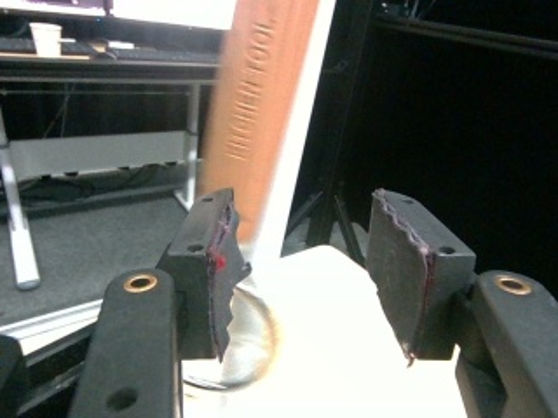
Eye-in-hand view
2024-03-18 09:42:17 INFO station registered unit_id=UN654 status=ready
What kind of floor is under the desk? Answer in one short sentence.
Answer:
The floor under the desk is grey and looks like carpet.
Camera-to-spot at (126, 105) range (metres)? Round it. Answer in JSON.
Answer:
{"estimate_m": 1.7}
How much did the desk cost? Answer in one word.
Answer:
Unknown
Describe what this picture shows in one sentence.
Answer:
Two dark gripper fingers with worn pads reach over a bright white surface, with a blurry orange-brown object with raised lettering between them and a desk in the background.
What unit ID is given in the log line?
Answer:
UN654
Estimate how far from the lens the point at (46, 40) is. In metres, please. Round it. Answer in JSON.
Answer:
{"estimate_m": 1.0}
